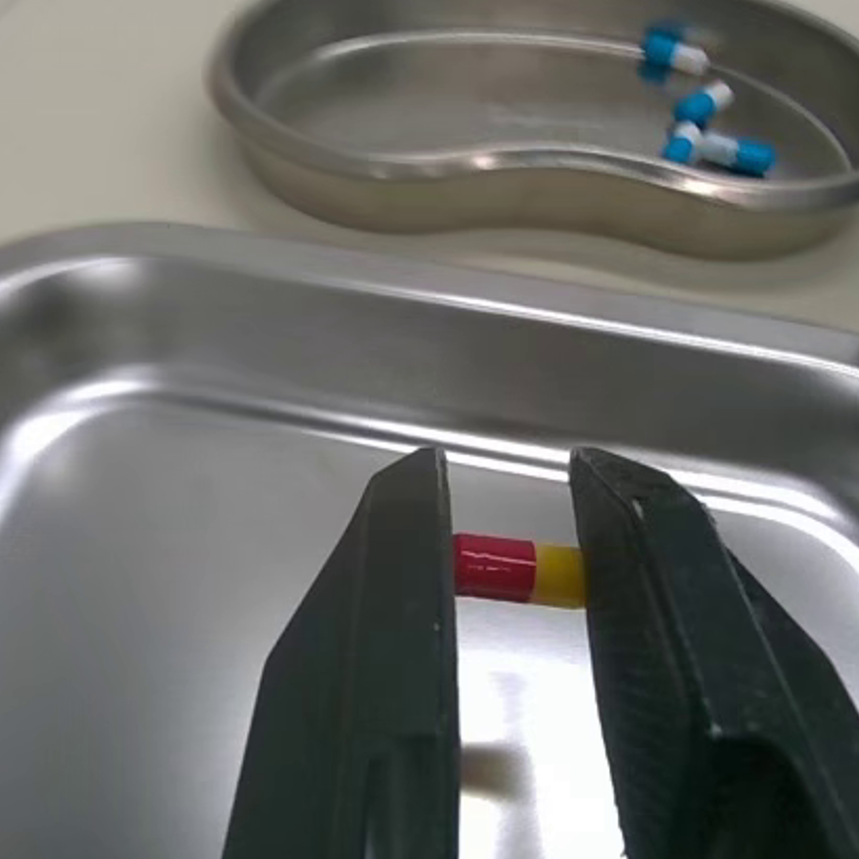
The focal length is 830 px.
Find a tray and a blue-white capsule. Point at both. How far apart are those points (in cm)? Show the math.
Tray: pixel (401, 97), depth ≈ 24.0 cm
Blue-white capsule: pixel (744, 156), depth ≈ 22.0 cm
Offset across the image ≈ 9.6 cm
Depth offset = 24.0 − 22.0 = 2.0 cm
Straight-line distance = √(offset across the image² + depth offset²) = √(9.6² + 2.0²) = 9.8 cm
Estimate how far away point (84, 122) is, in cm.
22.7
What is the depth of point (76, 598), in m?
0.136
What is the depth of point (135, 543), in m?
0.143
